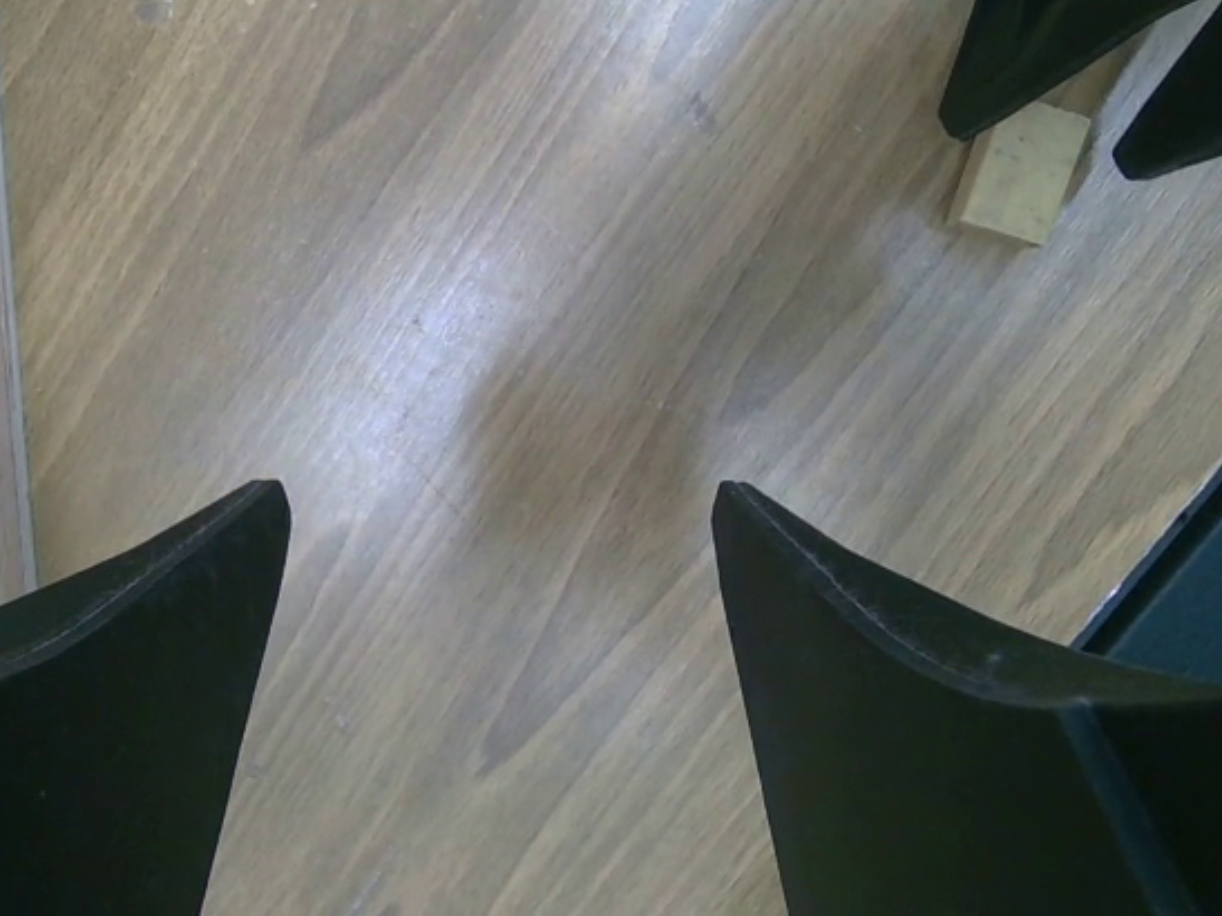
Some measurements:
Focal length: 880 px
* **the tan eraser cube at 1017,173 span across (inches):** 1
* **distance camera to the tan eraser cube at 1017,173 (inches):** 8
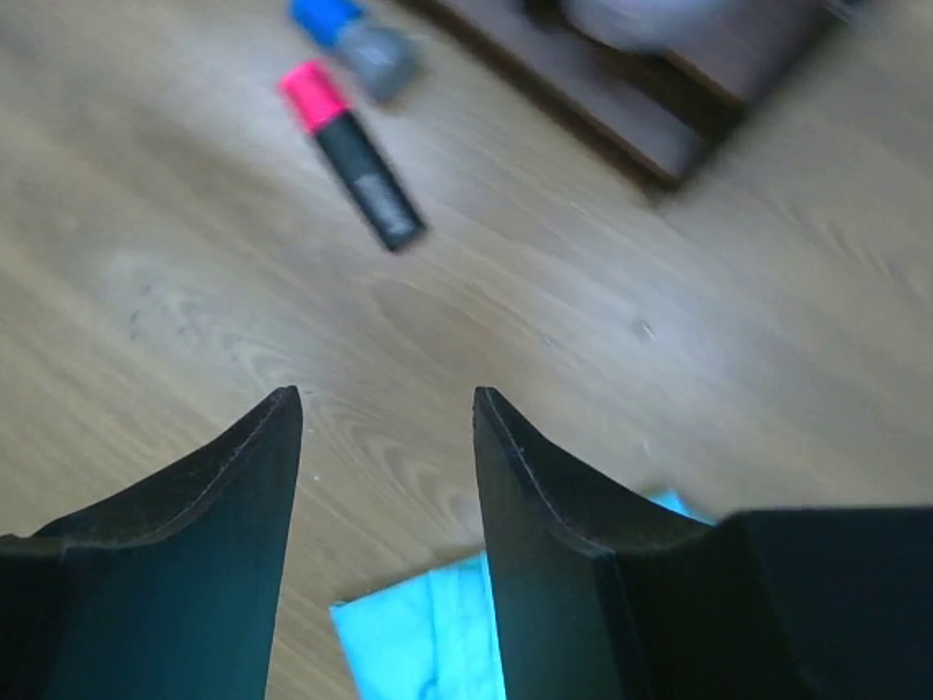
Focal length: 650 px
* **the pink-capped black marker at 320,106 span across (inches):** 1
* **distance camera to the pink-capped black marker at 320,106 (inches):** 13
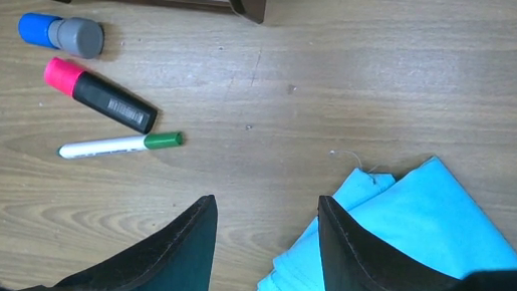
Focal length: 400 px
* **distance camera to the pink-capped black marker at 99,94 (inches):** 13
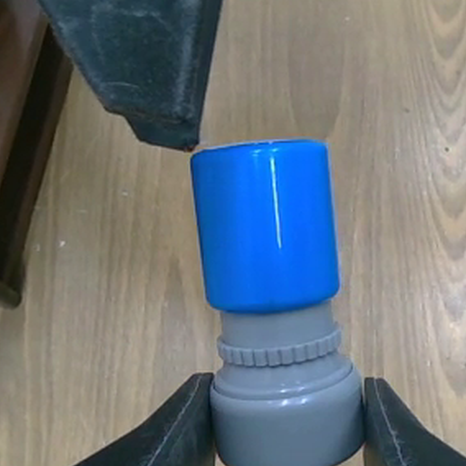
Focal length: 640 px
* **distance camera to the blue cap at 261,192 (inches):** 4
